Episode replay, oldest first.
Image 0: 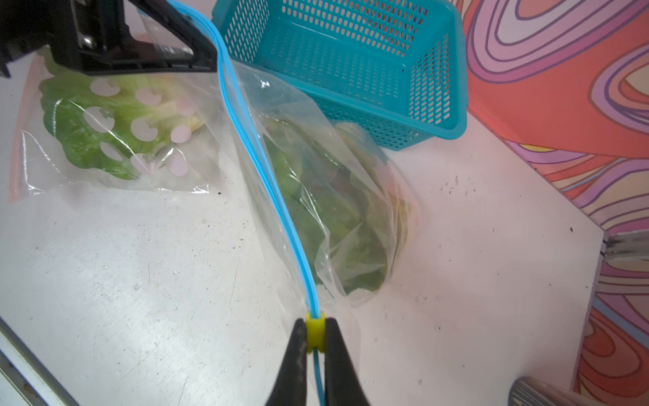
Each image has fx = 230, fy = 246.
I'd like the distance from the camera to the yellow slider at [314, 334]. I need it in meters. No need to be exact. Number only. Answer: 0.09
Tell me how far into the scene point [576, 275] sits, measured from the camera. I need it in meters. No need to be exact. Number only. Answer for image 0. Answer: 0.41
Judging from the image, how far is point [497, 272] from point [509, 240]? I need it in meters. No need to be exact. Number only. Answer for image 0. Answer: 0.07
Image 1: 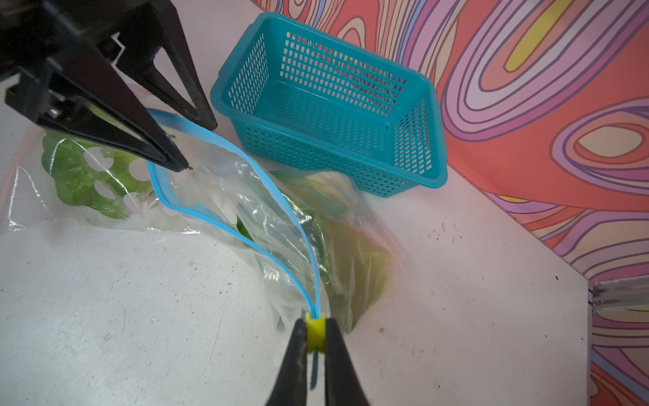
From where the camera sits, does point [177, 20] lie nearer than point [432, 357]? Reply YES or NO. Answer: YES
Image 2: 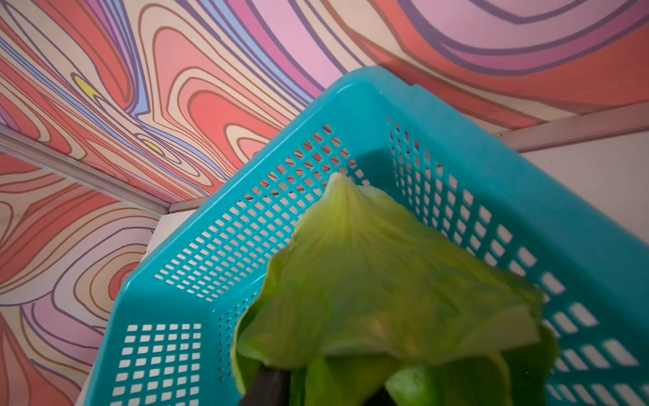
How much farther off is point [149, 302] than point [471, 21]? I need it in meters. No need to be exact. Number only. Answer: 0.11
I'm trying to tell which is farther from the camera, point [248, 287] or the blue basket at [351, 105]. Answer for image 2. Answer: point [248, 287]
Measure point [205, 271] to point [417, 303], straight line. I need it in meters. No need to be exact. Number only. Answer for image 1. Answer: 0.31
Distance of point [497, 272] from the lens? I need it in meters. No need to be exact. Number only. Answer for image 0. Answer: 0.38
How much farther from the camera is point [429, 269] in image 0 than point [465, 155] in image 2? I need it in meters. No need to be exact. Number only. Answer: 0.25
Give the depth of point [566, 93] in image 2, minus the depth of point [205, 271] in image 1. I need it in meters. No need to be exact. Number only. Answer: -0.12
